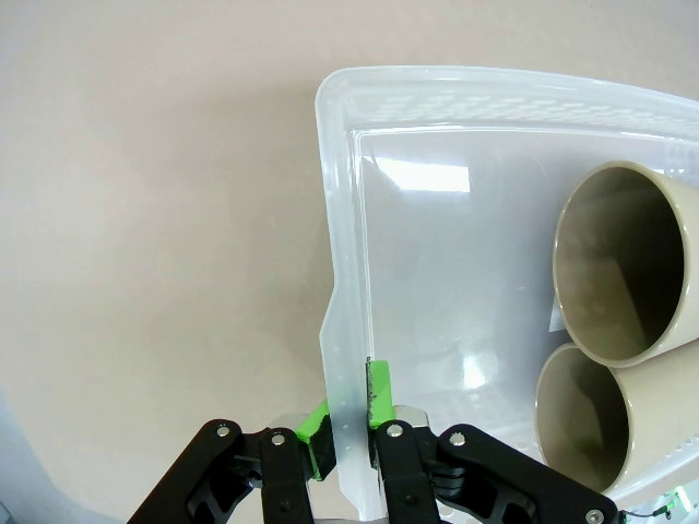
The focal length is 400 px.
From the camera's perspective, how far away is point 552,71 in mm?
172

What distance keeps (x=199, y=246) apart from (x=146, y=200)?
0.042 meters

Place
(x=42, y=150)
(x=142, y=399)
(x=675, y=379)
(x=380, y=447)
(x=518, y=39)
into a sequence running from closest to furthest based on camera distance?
(x=380, y=447) → (x=675, y=379) → (x=518, y=39) → (x=42, y=150) → (x=142, y=399)

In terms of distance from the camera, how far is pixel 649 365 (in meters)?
0.138

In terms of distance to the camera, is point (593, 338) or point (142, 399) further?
point (142, 399)

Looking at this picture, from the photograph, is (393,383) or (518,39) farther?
(393,383)

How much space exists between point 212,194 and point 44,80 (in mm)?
149

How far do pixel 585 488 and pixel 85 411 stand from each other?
349 millimetres

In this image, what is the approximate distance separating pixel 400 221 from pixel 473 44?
0.326 ft

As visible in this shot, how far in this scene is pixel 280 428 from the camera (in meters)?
0.105

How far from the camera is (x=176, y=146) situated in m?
0.196

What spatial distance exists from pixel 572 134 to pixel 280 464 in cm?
19.5

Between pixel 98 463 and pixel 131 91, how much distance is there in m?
0.328

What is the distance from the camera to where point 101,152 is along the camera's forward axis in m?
0.197

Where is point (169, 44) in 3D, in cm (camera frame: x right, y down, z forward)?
(-9.7, -12.1, 17.5)

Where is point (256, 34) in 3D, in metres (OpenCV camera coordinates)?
(-0.047, -0.119, 0.174)

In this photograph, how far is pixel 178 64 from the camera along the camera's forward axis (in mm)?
179

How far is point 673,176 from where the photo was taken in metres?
0.176

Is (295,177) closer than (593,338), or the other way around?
(593,338)

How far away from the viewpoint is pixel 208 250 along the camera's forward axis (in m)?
0.215

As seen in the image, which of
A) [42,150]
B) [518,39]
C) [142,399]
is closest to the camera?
[518,39]

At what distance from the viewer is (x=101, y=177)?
20.2 centimetres

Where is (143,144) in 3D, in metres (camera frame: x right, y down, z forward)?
(-0.116, -0.069, 0.195)
